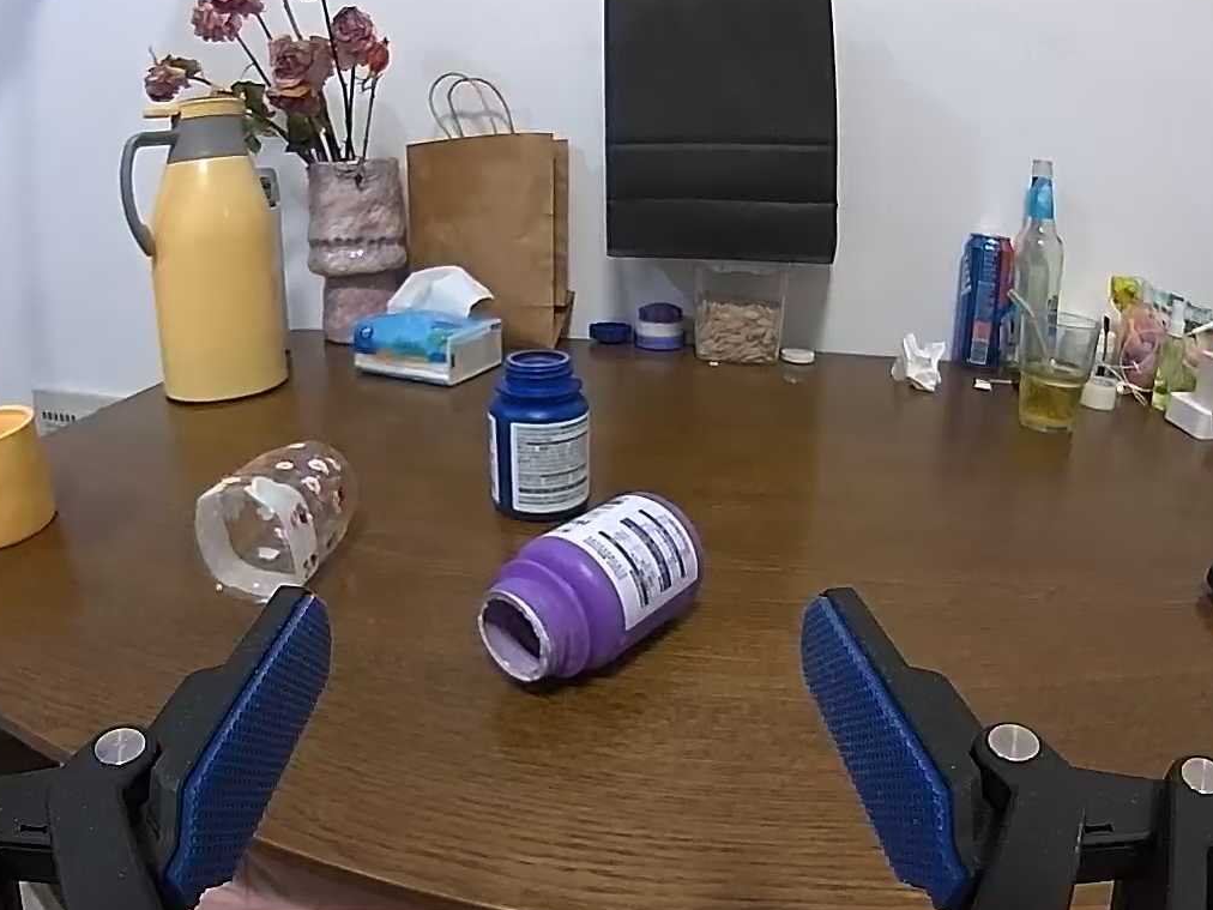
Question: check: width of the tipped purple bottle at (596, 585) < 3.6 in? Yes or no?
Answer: Yes.

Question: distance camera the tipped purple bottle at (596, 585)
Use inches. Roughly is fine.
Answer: Approximately 12 in.

